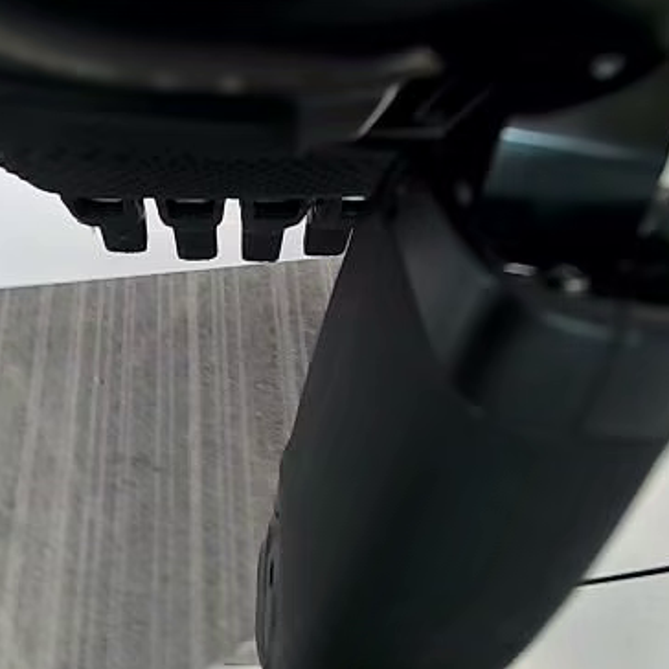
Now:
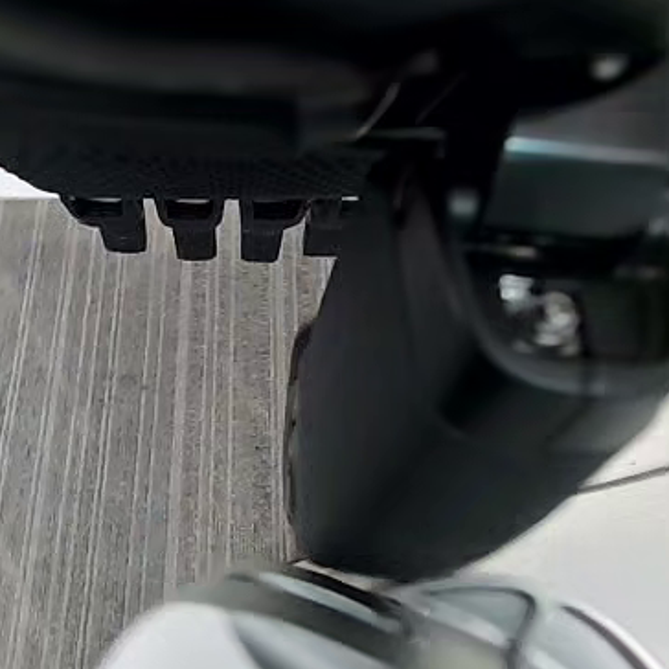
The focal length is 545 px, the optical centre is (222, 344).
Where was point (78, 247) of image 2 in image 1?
[83, 329]
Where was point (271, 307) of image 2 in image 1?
[282, 375]
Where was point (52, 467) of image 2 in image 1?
[67, 563]
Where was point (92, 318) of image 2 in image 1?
[101, 401]
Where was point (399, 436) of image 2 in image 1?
on the gripper
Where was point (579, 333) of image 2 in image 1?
on the gripper
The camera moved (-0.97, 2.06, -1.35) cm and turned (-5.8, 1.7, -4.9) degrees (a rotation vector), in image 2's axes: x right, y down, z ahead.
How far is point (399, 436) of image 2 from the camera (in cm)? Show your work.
Match in image 1: it moves with the camera, so can't triangulate
Depth by eye ≈ 6.0 cm
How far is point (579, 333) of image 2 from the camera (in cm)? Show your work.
Match in image 1: it moves with the camera, so can't triangulate
Depth by eye ≈ 4.9 cm
